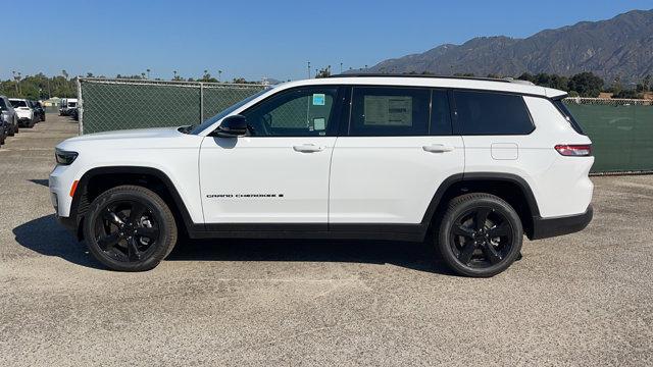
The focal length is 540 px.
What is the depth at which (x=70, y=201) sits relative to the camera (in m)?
4.88

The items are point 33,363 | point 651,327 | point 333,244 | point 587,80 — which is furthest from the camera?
point 587,80

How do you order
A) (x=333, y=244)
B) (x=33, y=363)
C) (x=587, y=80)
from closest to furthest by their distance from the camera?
1. (x=33, y=363)
2. (x=333, y=244)
3. (x=587, y=80)

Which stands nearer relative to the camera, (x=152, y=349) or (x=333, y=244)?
(x=152, y=349)

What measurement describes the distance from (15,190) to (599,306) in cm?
889

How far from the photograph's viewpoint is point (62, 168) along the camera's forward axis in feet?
16.2

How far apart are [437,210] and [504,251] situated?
0.72 meters

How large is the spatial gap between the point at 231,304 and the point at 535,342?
227 cm

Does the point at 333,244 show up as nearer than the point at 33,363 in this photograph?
No

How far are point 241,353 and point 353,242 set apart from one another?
2.86 metres

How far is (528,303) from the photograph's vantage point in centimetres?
442

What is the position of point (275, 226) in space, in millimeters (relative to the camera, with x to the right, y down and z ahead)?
(-460, 395, 4910)

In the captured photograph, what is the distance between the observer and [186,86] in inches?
358

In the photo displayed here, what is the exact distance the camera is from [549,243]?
249 inches

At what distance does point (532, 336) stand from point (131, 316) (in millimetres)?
2916

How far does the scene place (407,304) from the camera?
4.33m

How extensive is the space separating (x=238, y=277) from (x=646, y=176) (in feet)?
36.0

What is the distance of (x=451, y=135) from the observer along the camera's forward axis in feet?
16.0

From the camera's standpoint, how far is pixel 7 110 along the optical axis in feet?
69.3

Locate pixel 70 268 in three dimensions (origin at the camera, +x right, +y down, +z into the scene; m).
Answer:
(-2.40, 0.80, 5.05)

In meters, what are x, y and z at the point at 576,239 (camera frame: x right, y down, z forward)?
(3.03, 0.67, 6.51)

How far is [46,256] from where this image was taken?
5418mm
